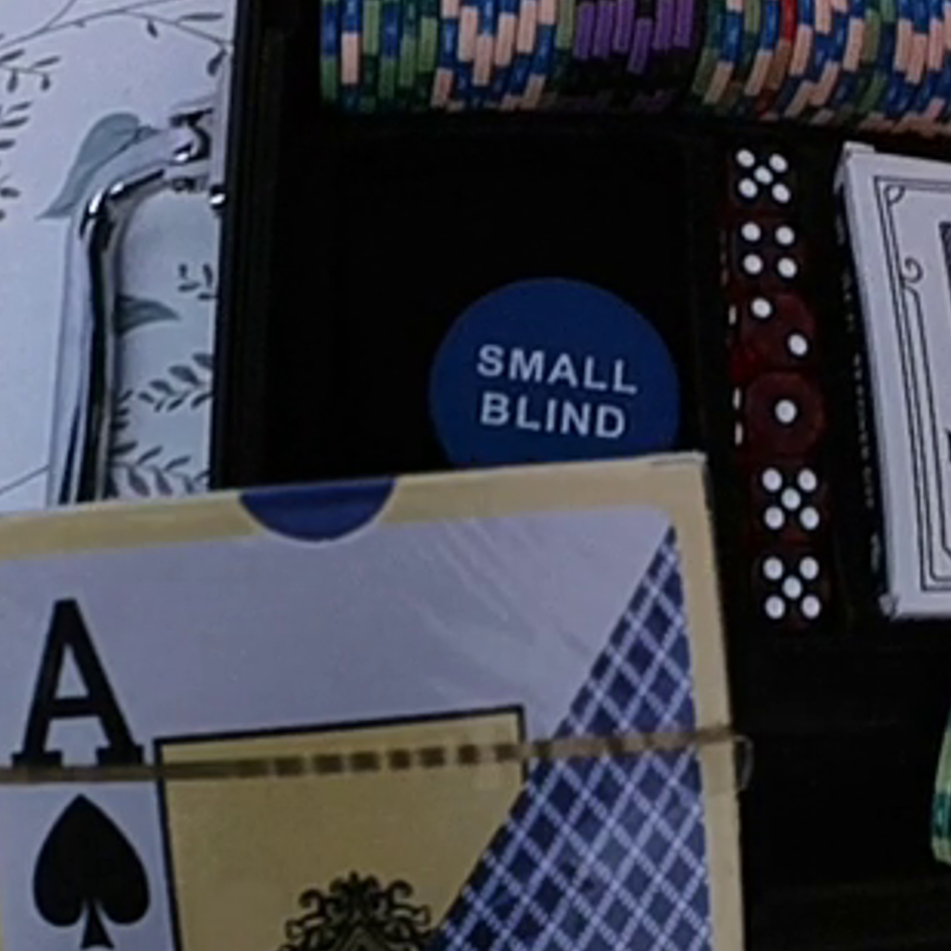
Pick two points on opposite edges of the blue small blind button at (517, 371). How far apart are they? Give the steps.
True size ≈ 4.6 cm
Edge pixels: (429, 377), (669, 362)
Size in pixels = sqrt((669 - 429)^2 + (377 - 362)^2) = 240 px
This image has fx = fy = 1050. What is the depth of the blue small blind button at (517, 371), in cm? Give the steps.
Distance from the camera = focal length * true size / size in pixels = 1050 * 4.6 / 240 = 20.1 cm
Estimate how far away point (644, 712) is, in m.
0.080
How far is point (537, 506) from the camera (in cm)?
8.1
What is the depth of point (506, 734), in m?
0.079
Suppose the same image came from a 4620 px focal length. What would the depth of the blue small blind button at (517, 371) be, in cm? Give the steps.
Distance from the camera = focal length * true size / size in pixels = 4620 * 4.6 / 240 = 88.5 cm
